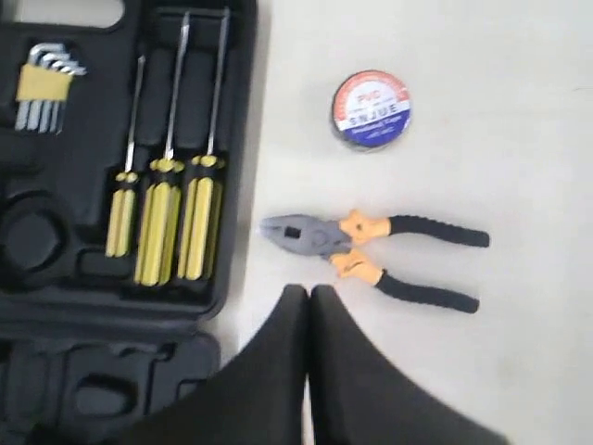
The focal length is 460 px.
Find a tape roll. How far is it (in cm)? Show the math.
Location: (371, 108)
Opposite edges: (332, 108), (411, 108)
Size in the image = 411 − 332 = 79 px
True size ≈ 5.2 cm
Distance = focal length × true size ÷ size in the image = 460 × 5.2 ÷ 79 = 30.3 cm
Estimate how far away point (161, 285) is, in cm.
29.0
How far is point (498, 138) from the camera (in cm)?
31.6
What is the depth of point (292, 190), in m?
0.314
